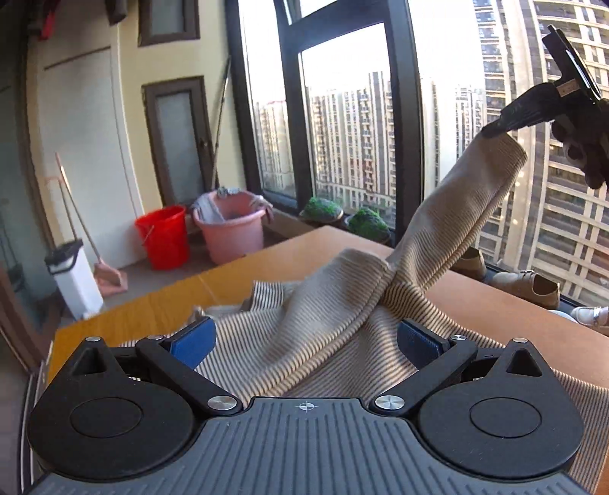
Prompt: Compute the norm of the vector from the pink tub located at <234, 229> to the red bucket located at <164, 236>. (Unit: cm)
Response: approx. 44.8cm

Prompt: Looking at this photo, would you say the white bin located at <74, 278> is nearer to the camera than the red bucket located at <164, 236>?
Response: yes

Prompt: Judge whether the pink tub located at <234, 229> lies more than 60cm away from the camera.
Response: yes

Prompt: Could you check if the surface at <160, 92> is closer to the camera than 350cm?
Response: yes

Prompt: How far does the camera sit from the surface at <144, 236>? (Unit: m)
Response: approx. 1.481m

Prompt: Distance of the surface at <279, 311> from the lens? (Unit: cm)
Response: approx. 28.5cm

